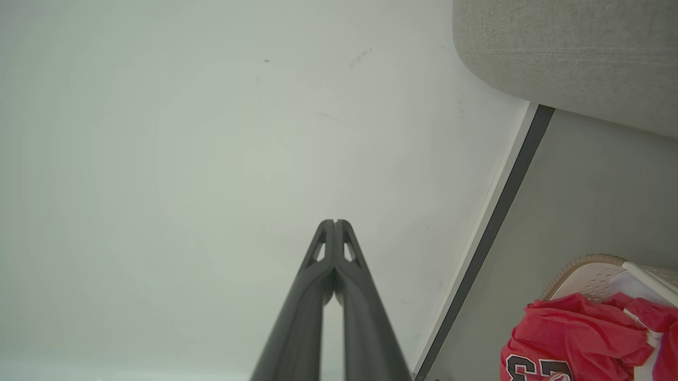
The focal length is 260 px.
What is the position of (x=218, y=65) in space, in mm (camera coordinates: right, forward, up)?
(-216, 461, 265)

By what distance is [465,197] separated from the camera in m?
0.628

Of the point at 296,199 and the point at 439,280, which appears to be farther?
the point at 439,280

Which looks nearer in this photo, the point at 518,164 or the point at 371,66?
the point at 371,66

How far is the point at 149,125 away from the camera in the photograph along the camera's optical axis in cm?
50.0

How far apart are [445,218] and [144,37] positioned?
0.727 metres

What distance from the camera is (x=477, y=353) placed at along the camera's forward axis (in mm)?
731

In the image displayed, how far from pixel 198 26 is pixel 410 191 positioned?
526mm

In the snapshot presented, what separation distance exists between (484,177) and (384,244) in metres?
0.293

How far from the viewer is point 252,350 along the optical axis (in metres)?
0.858

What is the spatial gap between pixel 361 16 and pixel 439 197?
1.353 ft

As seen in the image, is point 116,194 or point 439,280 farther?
point 439,280

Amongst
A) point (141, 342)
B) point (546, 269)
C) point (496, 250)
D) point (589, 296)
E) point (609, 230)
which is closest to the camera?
point (589, 296)

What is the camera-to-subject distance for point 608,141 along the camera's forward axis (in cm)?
42.6

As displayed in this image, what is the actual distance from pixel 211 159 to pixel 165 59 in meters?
0.192

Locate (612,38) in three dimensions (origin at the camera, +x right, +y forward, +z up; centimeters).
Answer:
(17.4, 14.7, 10.9)

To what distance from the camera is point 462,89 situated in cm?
50.8

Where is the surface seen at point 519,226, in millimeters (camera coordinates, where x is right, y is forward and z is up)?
(445, 615, -38)

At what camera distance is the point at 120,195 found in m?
0.563

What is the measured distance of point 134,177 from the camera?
0.547m

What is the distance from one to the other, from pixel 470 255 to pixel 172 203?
77.0cm

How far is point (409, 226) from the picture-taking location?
2.162 ft

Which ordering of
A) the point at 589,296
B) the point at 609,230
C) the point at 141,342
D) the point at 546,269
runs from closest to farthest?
the point at 589,296 → the point at 609,230 → the point at 546,269 → the point at 141,342
